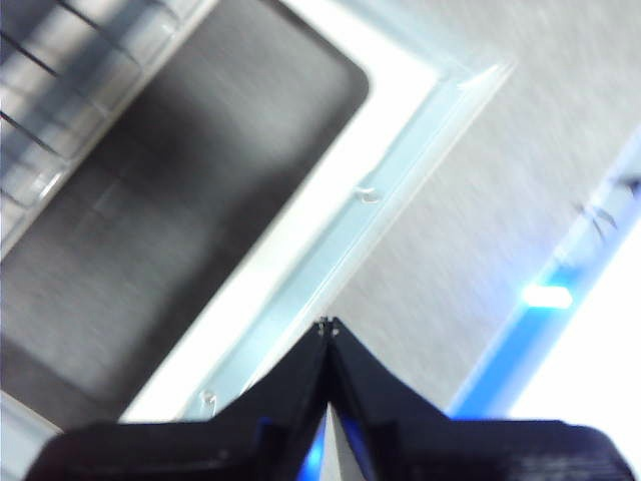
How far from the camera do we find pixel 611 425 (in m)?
0.290

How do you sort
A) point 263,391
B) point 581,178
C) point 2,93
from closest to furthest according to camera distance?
point 263,391 → point 2,93 → point 581,178

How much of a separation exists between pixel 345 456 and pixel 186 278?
184 millimetres

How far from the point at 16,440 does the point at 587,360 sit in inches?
13.29

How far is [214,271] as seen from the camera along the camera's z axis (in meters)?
0.262

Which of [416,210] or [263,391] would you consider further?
[416,210]

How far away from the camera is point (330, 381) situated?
4.37 inches

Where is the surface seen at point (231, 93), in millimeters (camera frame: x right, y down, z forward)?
(-56, -86, 265)

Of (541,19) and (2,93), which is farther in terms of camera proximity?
(541,19)

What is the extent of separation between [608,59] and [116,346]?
343mm

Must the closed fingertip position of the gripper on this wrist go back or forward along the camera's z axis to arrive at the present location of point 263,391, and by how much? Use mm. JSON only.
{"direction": "back", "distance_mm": 35}

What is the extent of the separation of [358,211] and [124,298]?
0.464ft

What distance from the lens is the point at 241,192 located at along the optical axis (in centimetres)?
26.4

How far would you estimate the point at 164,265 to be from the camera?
0.258 metres

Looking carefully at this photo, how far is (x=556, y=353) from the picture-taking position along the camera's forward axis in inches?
11.19

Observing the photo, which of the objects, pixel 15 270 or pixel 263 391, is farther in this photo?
pixel 15 270

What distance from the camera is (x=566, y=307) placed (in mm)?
284

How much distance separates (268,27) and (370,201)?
11.9 cm

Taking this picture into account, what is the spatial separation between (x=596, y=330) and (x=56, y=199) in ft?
1.085

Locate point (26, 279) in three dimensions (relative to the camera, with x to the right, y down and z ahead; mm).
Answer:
(-166, 21, 252)

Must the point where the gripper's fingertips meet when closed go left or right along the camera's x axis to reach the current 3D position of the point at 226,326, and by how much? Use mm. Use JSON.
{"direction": "left", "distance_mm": 59}

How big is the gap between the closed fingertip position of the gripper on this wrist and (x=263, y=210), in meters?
0.154

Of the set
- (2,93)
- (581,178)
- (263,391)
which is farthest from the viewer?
(581,178)

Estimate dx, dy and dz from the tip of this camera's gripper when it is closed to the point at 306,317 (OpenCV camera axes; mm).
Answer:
(-14, 15, 144)

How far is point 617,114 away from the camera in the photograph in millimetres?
286

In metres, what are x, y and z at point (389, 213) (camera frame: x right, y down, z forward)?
(0.036, -0.016, 0.271)

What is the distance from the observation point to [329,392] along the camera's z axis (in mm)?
112
